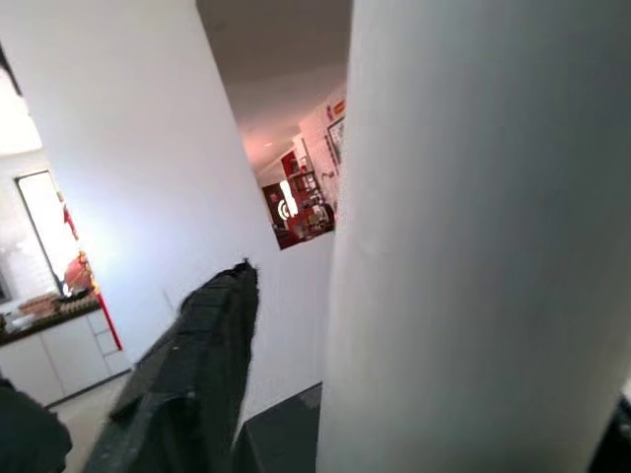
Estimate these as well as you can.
Which one's nearer, the spot at (377, 410) or the spot at (569, 111)?
The spot at (569, 111) is the nearer one.
If you measured straight from the spot at (367, 412) to the spot at (200, 373) with a ruler, what would you get?
Just about 0.027 m.
how about the spot at (341, 419), is it farther than 0.09 m from the camera
Answer yes or no.
No
What's the depth to the spot at (372, 419)?
Roughly 0.062 m from the viewpoint.
